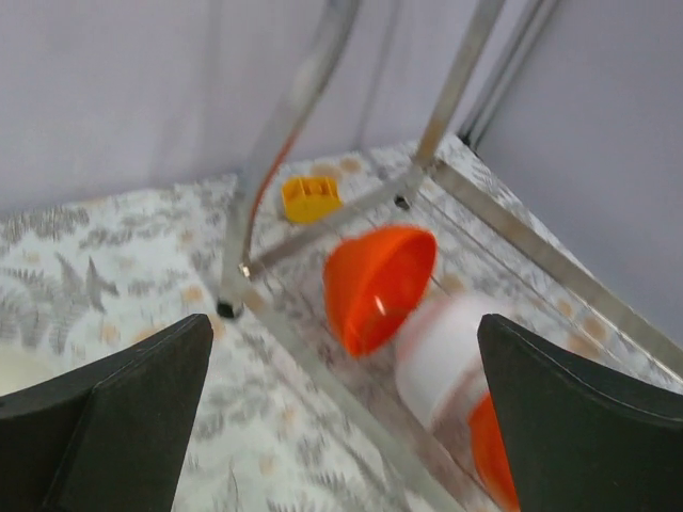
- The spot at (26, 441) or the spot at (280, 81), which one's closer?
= spot at (26, 441)
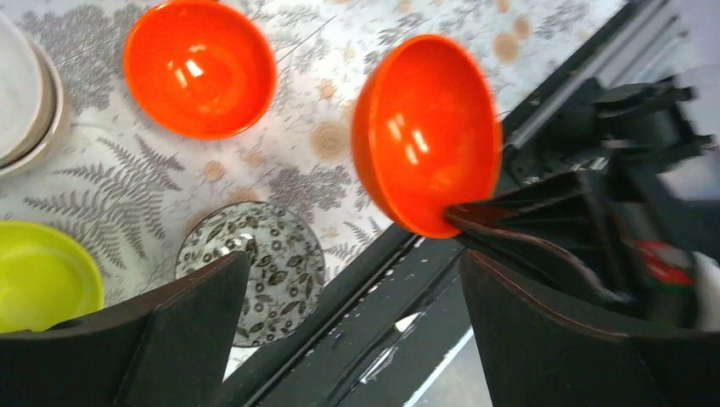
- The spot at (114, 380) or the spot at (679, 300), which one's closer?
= spot at (114, 380)
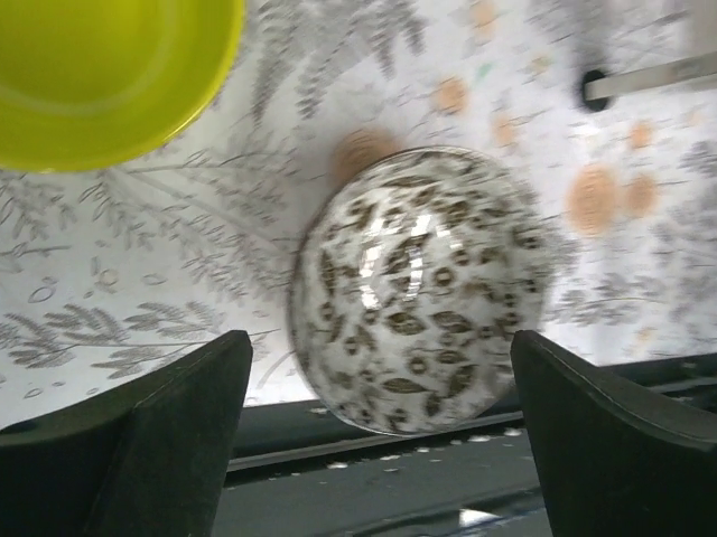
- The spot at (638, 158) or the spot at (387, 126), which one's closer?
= spot at (387, 126)
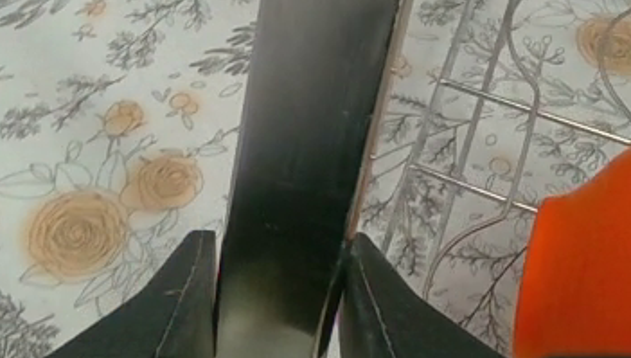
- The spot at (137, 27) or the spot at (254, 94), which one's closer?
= spot at (254, 94)
